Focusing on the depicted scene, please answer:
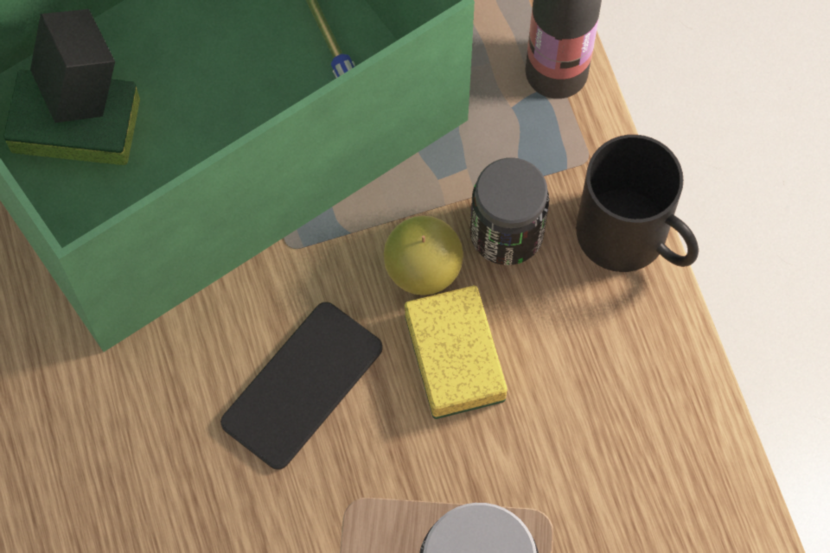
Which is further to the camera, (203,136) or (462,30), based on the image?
(203,136)

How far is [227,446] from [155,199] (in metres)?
0.264

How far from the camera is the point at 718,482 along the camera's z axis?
1.611 meters

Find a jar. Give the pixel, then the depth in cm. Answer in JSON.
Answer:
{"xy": [508, 211], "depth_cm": 159.9}

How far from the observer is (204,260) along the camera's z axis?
1.627 m

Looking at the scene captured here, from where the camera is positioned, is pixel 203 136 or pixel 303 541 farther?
pixel 203 136

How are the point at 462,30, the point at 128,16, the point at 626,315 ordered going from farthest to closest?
the point at 128,16
the point at 626,315
the point at 462,30

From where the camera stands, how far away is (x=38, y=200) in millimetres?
1707

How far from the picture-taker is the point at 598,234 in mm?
1629

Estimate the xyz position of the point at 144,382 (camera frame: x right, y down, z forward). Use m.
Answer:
(-0.239, 0.094, 1.645)

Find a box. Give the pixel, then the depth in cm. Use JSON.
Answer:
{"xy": [72, 65], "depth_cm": 163.1}

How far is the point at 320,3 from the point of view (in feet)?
5.846

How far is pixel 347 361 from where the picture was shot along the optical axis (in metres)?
1.644

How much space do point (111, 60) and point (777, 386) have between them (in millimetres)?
1042

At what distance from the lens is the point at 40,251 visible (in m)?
1.622

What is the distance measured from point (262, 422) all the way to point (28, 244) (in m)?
0.280

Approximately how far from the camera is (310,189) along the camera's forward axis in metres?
1.644

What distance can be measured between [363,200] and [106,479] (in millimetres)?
344

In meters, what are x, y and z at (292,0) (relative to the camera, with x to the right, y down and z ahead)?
(-0.118, -0.265, 1.783)
